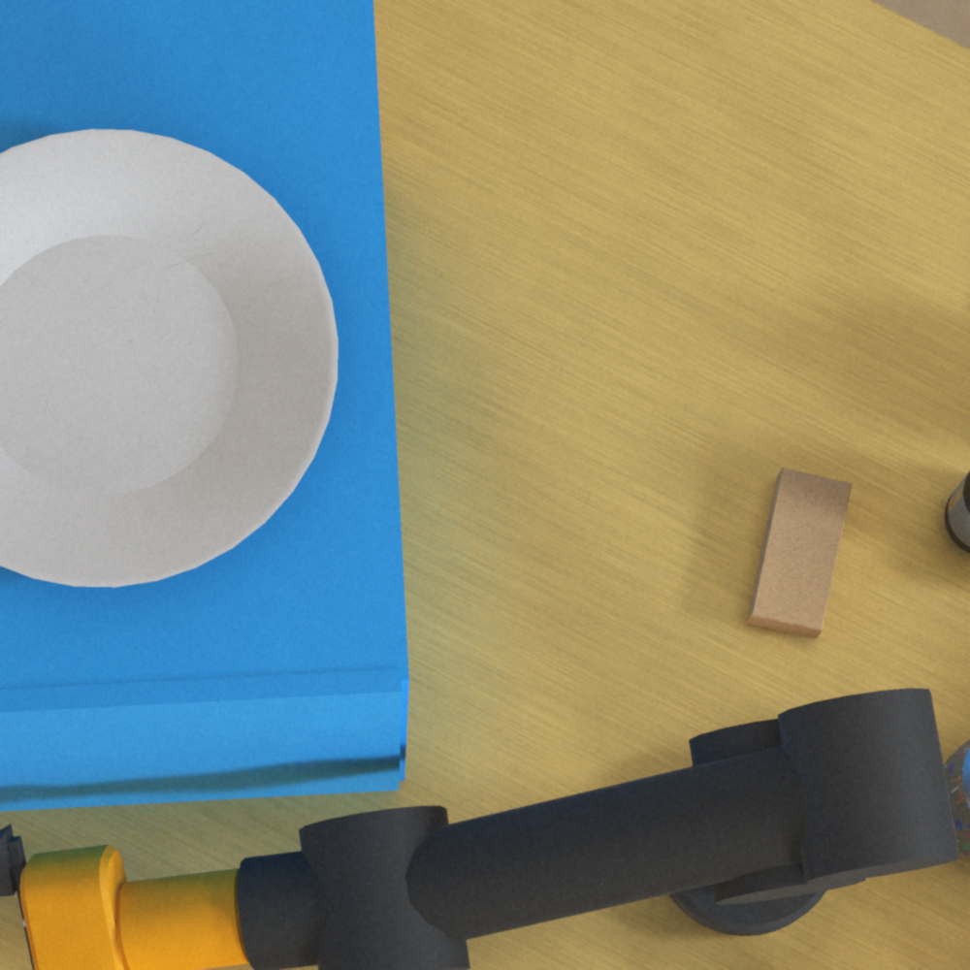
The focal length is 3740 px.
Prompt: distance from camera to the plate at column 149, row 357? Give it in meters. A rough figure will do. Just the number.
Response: 1.7

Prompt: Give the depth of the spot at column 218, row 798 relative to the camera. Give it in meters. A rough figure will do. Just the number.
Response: 2.0

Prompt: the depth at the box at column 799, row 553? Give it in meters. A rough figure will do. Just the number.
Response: 2.1

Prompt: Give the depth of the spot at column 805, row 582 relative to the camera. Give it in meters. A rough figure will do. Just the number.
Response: 2.1

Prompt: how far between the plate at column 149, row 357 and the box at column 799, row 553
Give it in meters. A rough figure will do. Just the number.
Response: 0.5

